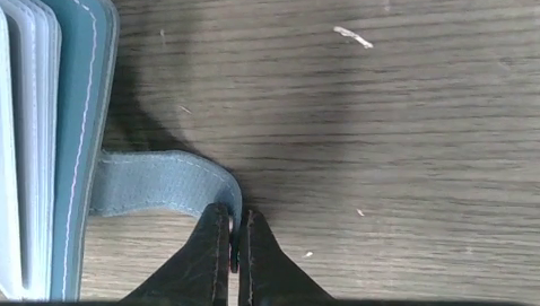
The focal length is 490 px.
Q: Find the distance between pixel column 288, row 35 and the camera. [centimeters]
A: 11.8 centimeters.
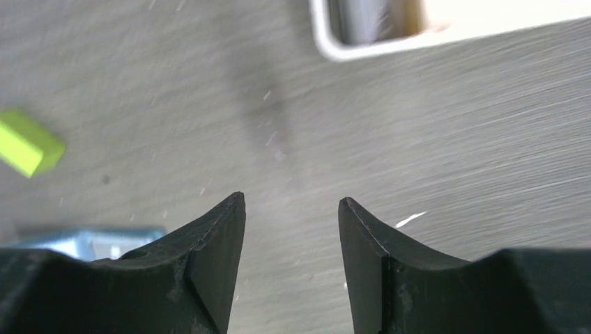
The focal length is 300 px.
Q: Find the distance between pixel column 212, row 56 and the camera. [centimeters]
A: 23.4 centimeters.
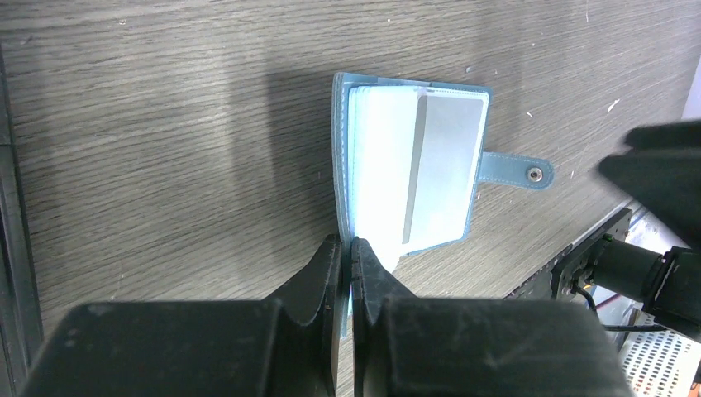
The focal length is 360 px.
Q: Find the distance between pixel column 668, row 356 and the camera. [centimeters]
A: 66.3 centimeters.
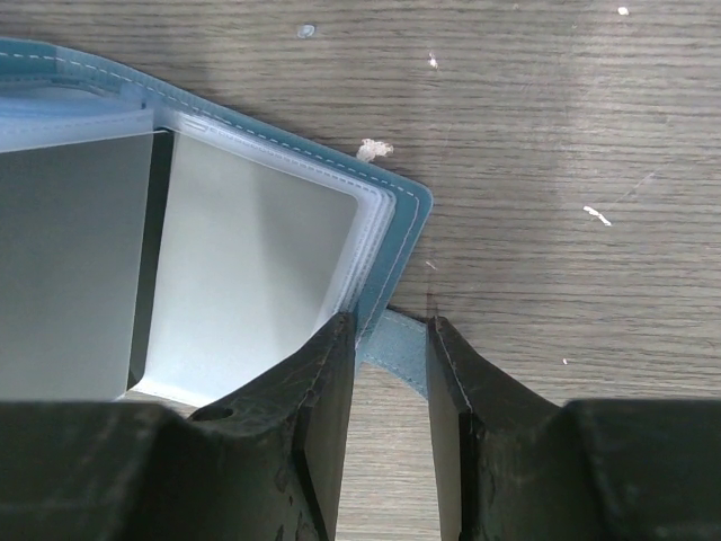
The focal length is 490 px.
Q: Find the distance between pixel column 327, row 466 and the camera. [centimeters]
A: 9.6 centimeters.
